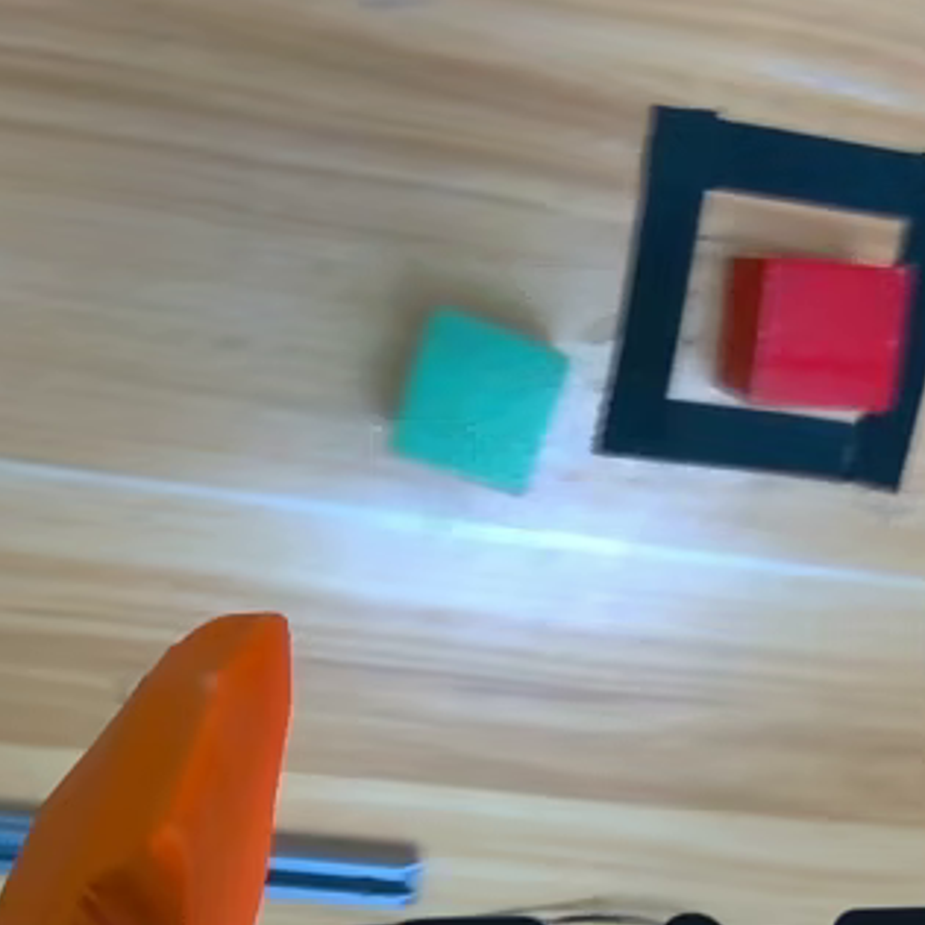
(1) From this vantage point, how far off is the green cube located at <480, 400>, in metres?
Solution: 0.312 metres.
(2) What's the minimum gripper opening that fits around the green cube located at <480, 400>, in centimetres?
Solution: 4.1 centimetres.
